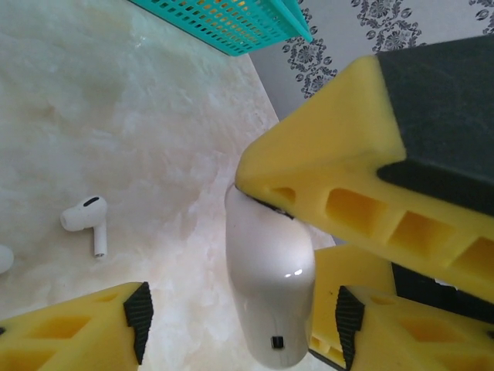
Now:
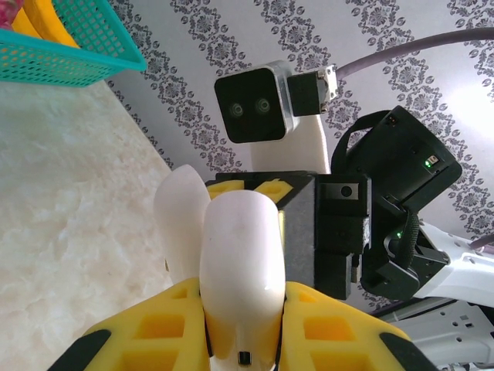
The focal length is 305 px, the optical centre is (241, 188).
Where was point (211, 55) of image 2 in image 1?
[380, 45]
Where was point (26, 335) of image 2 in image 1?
hidden
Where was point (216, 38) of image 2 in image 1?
[392, 24]
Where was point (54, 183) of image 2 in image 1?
[193, 142]
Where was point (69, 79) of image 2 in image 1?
[227, 37]
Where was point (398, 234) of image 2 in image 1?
out of view
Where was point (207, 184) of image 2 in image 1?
moved
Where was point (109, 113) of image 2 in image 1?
[253, 92]
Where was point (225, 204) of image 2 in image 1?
moved
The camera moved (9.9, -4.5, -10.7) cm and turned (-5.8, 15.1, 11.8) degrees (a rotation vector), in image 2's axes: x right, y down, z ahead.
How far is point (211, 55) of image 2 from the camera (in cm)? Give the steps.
In image 1: (380, 45)
Lens distortion: small
Without the rotation = (380, 45) rotated by (5.8, -15.1, -11.8) degrees = (263, 0)
Parallax in y = 0 - 55 = -55 px
Pixels from centre = 0 - 188 = -188 px
Depth = (focal length × move down - pixels from centre × move ahead) / parallax = (305 × (-4.5) - (-188) × (-10.7)) / (-55) = (-1372.5 - 2011.6) / (-55) = -3384.1 / (-55) = 61.5 cm
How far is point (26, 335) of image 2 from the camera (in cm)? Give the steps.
In image 1: hidden, so can't triangulate
Depth by eye ≈ 25.4 cm
